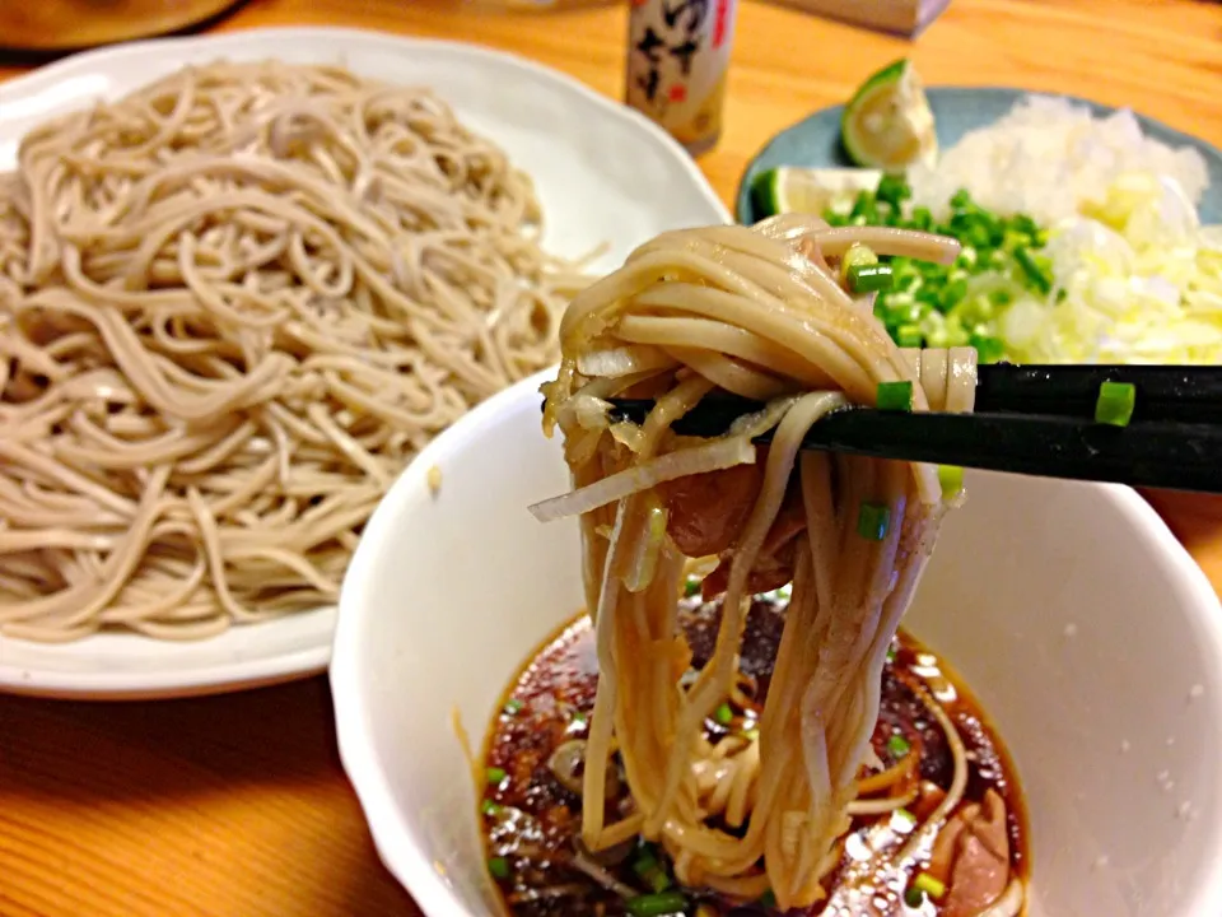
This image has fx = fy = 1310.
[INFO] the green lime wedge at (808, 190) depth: 16 inches.
